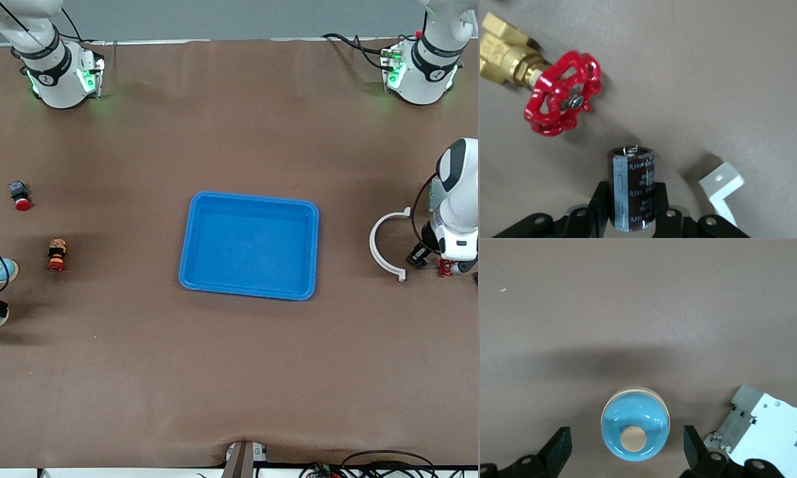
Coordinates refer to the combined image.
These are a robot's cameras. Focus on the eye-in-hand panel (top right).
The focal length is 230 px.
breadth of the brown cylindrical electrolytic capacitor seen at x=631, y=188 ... 3 centimeters
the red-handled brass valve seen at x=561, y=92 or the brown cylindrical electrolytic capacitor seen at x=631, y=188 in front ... the red-handled brass valve
